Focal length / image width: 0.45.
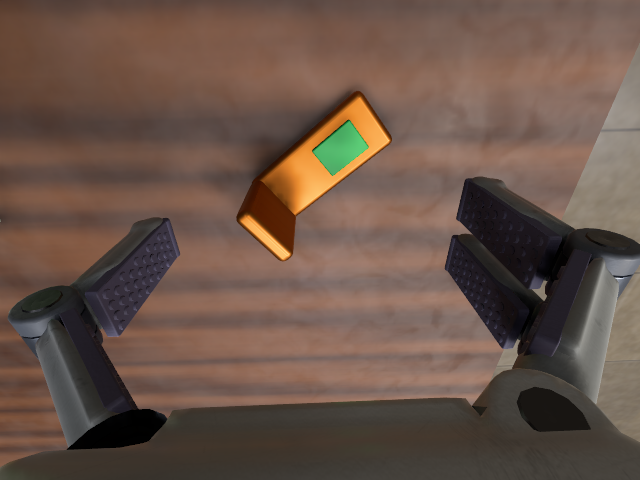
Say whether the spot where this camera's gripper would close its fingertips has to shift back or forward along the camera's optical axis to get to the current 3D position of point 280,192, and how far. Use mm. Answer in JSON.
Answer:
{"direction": "forward", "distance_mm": 79}

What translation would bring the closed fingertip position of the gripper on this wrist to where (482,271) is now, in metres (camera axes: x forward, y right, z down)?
(-0.020, 0.062, 0.016)

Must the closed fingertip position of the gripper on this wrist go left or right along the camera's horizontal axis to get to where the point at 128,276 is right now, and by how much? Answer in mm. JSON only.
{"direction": "left", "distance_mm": 61}

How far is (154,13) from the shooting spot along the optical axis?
16.5 centimetres

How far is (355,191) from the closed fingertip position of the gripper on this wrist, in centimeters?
10.2

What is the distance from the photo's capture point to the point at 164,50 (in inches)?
6.85

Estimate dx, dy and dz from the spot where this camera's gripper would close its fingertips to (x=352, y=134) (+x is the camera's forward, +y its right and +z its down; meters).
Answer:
(0.057, 0.022, -0.062)

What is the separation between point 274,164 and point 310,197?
33 mm

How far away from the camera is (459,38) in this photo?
176 millimetres

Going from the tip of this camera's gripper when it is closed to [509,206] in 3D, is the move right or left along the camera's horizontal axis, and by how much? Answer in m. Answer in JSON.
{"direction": "right", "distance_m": 0.063}

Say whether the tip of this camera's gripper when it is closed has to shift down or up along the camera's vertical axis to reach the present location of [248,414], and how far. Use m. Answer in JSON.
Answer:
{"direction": "down", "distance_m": 0.028}

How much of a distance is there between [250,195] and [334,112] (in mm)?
73

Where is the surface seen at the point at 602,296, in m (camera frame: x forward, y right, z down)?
(0.063, 0.060, 0.012)

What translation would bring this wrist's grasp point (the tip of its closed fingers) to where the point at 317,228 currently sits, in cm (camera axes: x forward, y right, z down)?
(10.8, 0.0, -0.5)

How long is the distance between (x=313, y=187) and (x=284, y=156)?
29 mm

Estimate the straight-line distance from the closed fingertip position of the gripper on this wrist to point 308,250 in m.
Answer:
0.12

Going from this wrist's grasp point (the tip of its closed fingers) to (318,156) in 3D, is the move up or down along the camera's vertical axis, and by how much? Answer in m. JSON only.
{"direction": "up", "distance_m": 0.050}

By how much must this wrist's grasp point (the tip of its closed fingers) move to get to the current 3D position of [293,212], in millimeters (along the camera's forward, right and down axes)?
(88, -17, -16)

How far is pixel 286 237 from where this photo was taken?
0.18 m

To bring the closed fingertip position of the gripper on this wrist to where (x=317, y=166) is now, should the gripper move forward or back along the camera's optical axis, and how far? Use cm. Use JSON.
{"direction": "forward", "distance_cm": 7.1}
